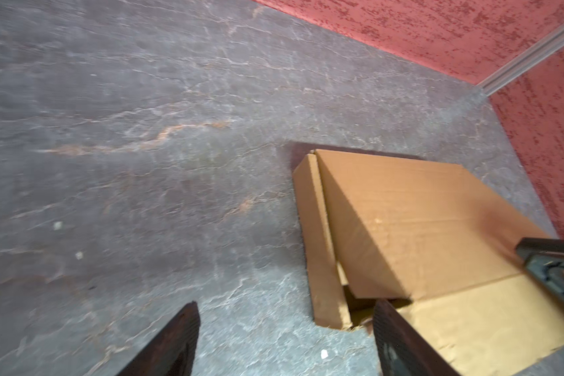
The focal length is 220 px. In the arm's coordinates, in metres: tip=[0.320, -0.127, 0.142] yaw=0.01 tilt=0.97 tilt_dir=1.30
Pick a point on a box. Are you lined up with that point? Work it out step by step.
Box: pixel (411, 233)
Spot straight below the gripper: (228, 308)
Offset right in the image: about 0.130 m
Offset up in the image: about 0.053 m
Image right, in the arm's axes = (cos(yaw), sin(yaw)) = (cos(0.01), sin(0.01)) = (1.000, 0.010)
Image up, in the arm's axes = (-sin(yaw), cos(yaw)) = (-0.010, 1.000)
Move = offset right * image right + offset up * image up = 0.130 * (1.000, 0.010) + 0.053 * (-0.010, 1.000) = (0.129, 0.054) m
Target = tip + move = (0.320, -0.127) + (0.129, 0.054) = (0.449, -0.073) m
Length of the move = sqrt(0.129^2 + 0.054^2) = 0.140 m
Lined up (within 0.02 m)? 0.140 >= 0.02, so no
